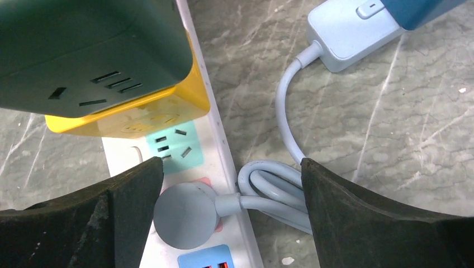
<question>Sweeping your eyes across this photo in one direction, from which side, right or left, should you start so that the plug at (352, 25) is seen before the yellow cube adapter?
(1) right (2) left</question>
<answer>(1) right</answer>
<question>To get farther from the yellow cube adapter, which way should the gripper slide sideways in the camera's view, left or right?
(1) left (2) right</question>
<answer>(2) right</answer>
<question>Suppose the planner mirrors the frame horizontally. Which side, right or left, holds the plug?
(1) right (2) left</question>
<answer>(2) left</answer>
